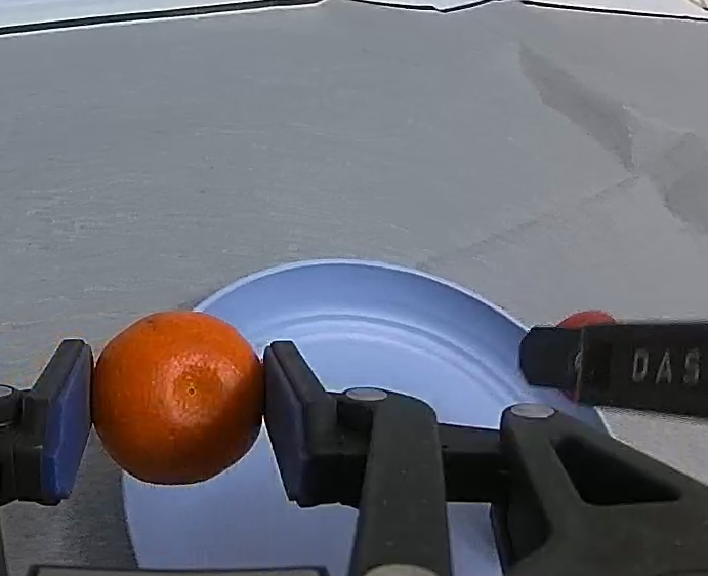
Now find how far the blue plate at <368, 311> is from the point at <302, 486>.
8.6 inches
Seen from the camera, which is farther off, the point at <354, 12> or the blue plate at <368, 311>?
the point at <354, 12>
Range to the point at <274, 125>?
15.6 inches
For this image, is the point at <221, 243> less than 7 inches away from the camera?
no
Which is further off, the point at <221, 56> or the point at <302, 486>?
the point at <221, 56>
What depth does the camera see the point at <236, 204> at?
13.9 inches
